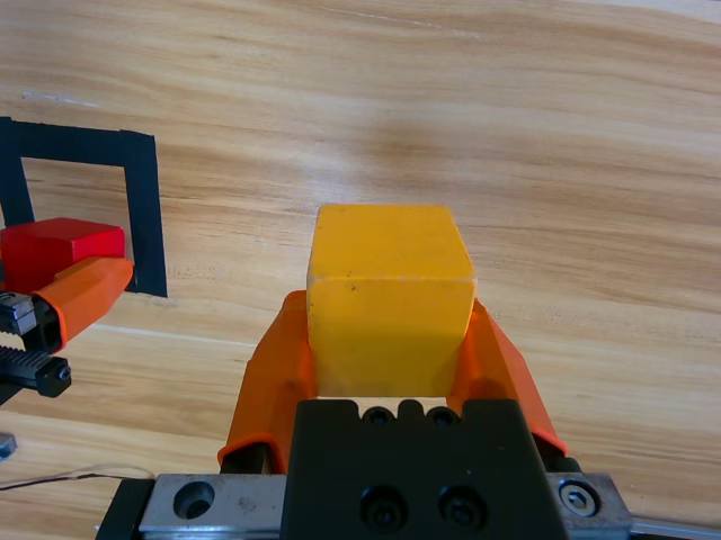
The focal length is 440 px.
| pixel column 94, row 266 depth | 22.1 cm |
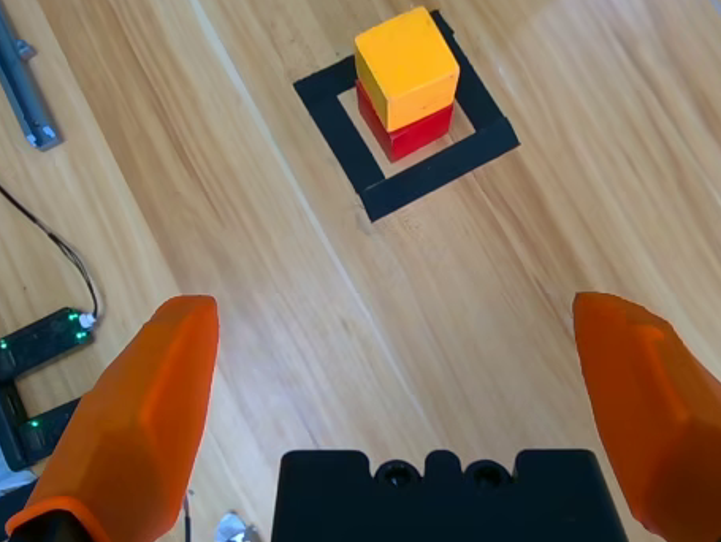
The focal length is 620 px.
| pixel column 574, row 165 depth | 37.2 cm |
